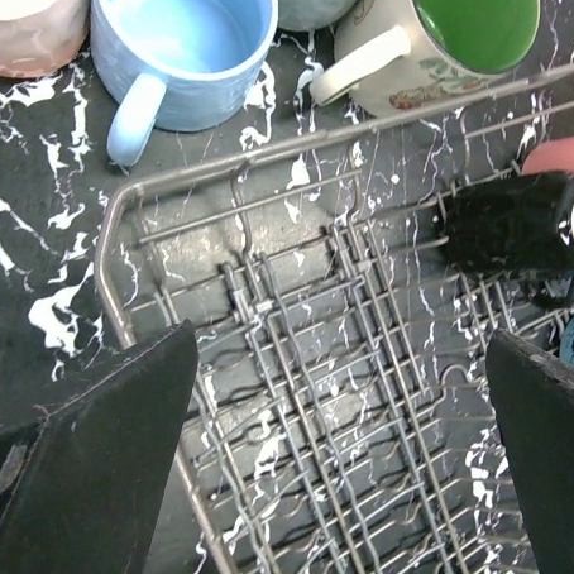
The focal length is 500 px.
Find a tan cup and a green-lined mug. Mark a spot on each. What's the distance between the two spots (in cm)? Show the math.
Tan cup: pixel (18, 18), depth: about 21.9 cm
Green-lined mug: pixel (439, 17), depth: about 35.5 cm
Gap across the image: about 22.6 cm
Depth gap = 35.5 - 21.9 = 13.6 cm
Distance = sqrt(gap across the image^2 + depth gap^2) = sqrt(22.6^2 + 13.6^2) = 26.4 cm
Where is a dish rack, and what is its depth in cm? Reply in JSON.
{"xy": [341, 450], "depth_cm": 37.5}
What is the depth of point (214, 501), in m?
0.340
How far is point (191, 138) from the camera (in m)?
0.333
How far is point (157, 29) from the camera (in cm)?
31.9
